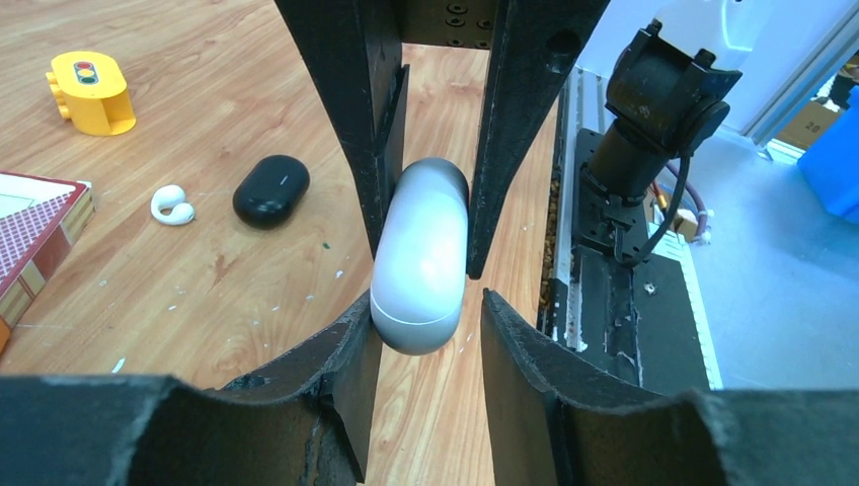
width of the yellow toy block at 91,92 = 4.8 cm
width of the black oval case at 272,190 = 3.9 cm
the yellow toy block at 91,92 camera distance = 29.4 cm
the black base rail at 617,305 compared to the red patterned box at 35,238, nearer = the red patterned box
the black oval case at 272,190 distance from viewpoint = 28.9 cm
